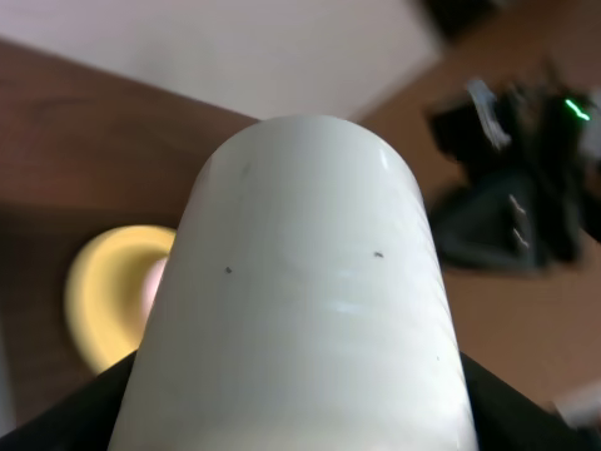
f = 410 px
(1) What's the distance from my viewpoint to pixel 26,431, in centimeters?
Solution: The depth is 5.7 centimeters.
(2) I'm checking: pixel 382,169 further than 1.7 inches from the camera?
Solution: Yes
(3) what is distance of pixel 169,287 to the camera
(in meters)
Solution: The depth is 0.083 meters.
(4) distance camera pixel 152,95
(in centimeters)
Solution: It's 60.0 centimeters away.
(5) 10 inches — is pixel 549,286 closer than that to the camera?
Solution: No
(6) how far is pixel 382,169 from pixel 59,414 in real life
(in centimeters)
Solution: Straight line: 8.2 centimeters.
